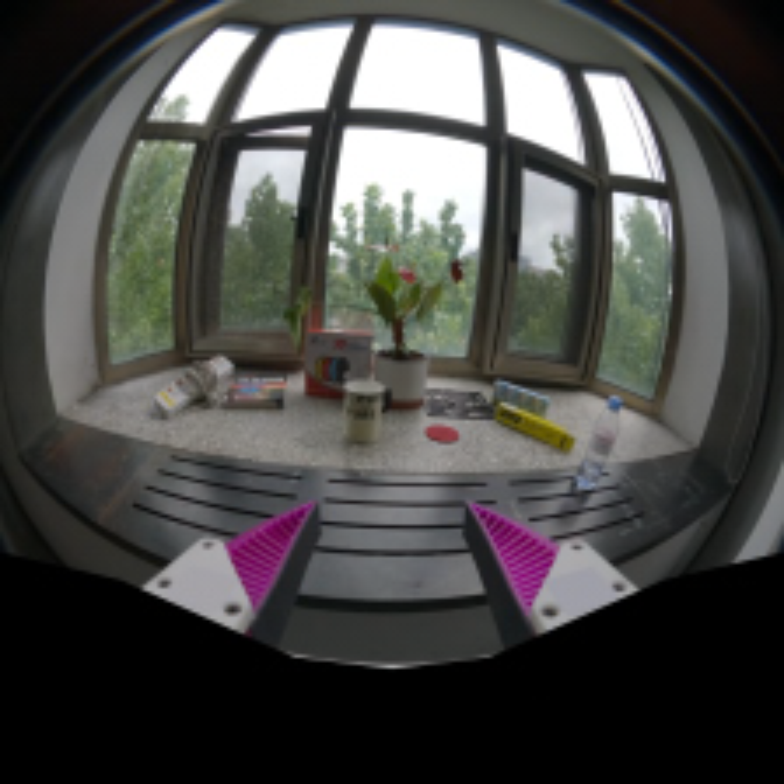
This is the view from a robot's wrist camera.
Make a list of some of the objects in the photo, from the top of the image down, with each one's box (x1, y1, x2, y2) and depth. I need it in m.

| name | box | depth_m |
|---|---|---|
| potted plant | [364, 256, 462, 410] | 1.028 |
| red and white box | [304, 329, 374, 399] | 0.932 |
| small flat box | [220, 374, 287, 410] | 0.897 |
| white cup | [343, 378, 388, 444] | 0.671 |
| clear plastic water bottle | [574, 396, 623, 490] | 0.518 |
| yellow box | [494, 402, 574, 452] | 0.836 |
| red coaster | [427, 424, 458, 444] | 0.790 |

